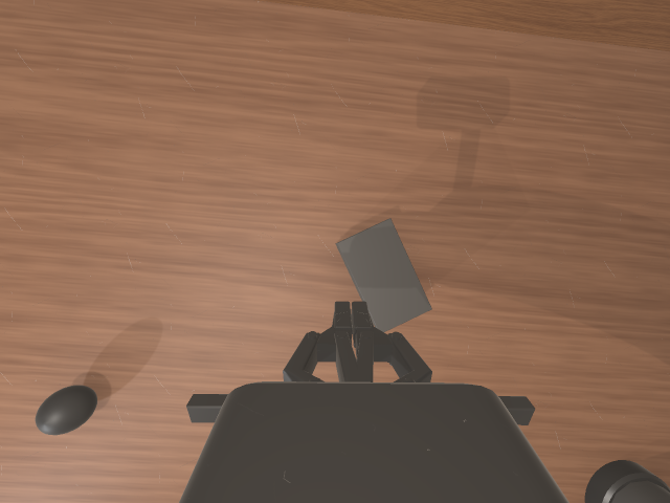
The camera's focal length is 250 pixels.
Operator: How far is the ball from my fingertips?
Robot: 300 mm
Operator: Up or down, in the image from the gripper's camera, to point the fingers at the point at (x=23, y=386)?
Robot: Down
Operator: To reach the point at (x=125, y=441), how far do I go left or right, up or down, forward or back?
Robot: Left 243 mm; down 203 mm; forward 42 mm
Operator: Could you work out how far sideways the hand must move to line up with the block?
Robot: Right 36 mm
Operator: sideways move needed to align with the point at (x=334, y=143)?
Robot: Left 11 mm
